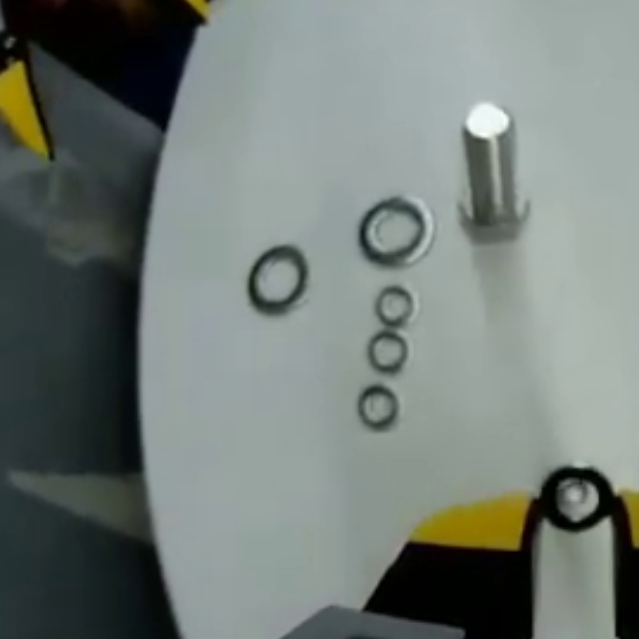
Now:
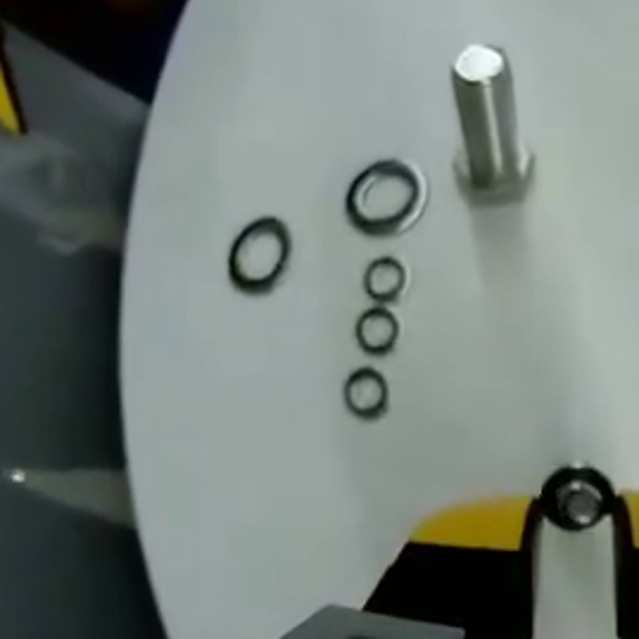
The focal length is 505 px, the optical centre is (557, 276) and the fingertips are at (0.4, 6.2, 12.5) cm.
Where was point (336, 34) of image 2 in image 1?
[346, 75]
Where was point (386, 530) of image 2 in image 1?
[387, 532]
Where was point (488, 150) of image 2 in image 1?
[490, 194]
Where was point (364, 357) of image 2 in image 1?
[375, 375]
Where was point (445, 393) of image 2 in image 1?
[451, 407]
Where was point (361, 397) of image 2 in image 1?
[373, 411]
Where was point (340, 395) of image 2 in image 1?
[354, 409]
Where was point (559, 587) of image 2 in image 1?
[558, 587]
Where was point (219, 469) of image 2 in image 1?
[236, 475]
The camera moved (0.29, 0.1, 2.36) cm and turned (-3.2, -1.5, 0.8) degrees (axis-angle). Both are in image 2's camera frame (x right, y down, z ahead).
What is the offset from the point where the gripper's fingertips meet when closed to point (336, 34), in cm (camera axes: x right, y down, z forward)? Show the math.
Same point in image 1: (346, 75)
Lens distortion: too large to triangulate
Depth by eye ≈ 24.1 cm
Right of the camera ≈ -12.4 cm
Down from the camera ≈ -13.7 cm
From the fingertips = (right, down, depth) - fingertips = (-12.4, -13.7, 24.1) - (0.4, 6.2, 12.5) = (-12.8, -19.9, 11.6) cm
If I closed now, would that point be between the fingertips? no
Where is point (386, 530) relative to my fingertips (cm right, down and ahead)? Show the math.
Same point in image 1: (387, 532)
Lens distortion: large, but it has little effect on this depth
With the camera's turn undone = (387, 532) rotated by (3.2, 1.5, -0.8) degrees = (409, 498)
Parallax in y = 498 - 530 = -32 px
Pixels from centre = 498 - 276 = 222 px
Depth = (focal length × move down - pixels from centre × move ahead) / parallax = (505 × 0.1 - 222 × 2.36) / (-32) = (50.5 - 523.92) / (-32) = -473.42 / (-32) = 14.8 cm
Right of the camera ≈ -5.8 cm
Down from the camera ≈ 8.6 cm
From the fingertips = (right, down, depth) - fingertips = (-5.8, 8.6, 14.8) - (0.4, 6.2, 12.5) = (-6.2, 2.4, 2.3) cm
If I closed now, would that point be between the fingertips? no
